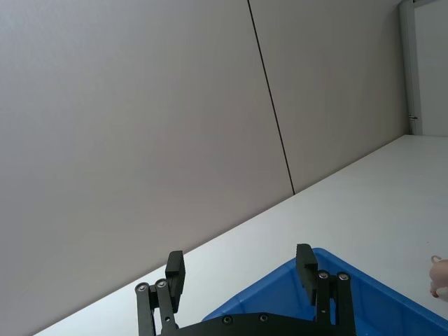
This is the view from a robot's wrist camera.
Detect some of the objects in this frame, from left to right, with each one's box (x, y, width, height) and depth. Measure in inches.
1. blue plastic bin: [204, 248, 244, 88]; 10.9 in
2. white board: [414, 0, 34, 136]; 25.7 in

